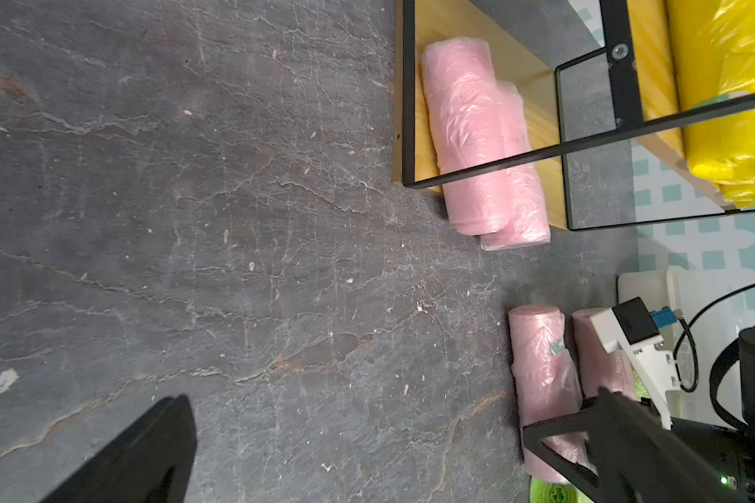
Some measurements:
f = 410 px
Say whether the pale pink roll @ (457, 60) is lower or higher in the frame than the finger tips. Higher
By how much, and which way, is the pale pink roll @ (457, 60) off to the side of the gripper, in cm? Right 5.6cm
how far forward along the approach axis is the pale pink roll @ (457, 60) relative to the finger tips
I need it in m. ~0.271m
